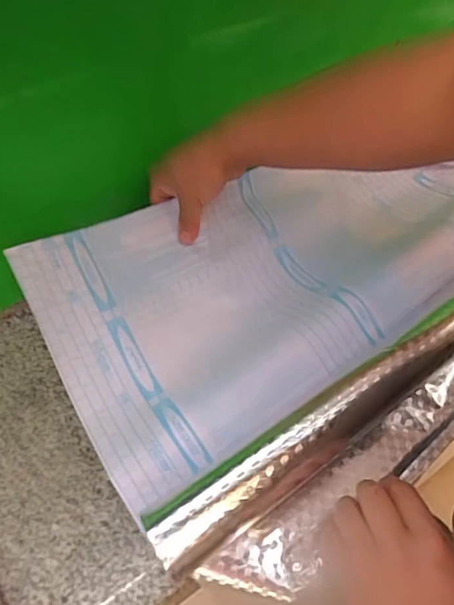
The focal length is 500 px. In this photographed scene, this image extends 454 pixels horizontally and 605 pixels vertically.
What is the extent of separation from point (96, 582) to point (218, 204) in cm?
36.2

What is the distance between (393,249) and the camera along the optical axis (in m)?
0.50

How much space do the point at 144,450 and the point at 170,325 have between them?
12.3 cm

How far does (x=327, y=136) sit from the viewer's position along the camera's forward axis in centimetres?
38.3

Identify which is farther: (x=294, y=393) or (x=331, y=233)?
(x=331, y=233)

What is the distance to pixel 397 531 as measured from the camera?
319 millimetres

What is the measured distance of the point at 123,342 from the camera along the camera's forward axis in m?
0.45

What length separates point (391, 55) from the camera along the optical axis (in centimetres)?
33.4

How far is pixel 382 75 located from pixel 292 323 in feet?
0.74

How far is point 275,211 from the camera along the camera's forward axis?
56.4 cm

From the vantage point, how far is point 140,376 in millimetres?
442

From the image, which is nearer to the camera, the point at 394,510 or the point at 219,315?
the point at 394,510

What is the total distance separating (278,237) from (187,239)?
4.10 inches

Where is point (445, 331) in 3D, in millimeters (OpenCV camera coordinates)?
(187, 25, 412)

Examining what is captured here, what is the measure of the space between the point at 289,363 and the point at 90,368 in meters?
0.17

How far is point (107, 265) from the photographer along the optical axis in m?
0.47

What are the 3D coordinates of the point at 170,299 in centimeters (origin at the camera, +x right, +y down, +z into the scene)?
(-5.4, -0.4, 48.3)

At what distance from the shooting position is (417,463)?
0.40 m

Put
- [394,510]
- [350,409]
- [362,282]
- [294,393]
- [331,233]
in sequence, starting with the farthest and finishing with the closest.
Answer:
[331,233]
[362,282]
[294,393]
[350,409]
[394,510]

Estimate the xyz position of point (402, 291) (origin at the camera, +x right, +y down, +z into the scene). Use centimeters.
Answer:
(17.2, -1.1, 47.2)

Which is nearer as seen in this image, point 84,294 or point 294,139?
point 294,139

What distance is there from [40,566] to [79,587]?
0.04 meters

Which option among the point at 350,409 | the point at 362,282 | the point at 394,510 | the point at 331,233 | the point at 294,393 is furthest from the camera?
the point at 331,233
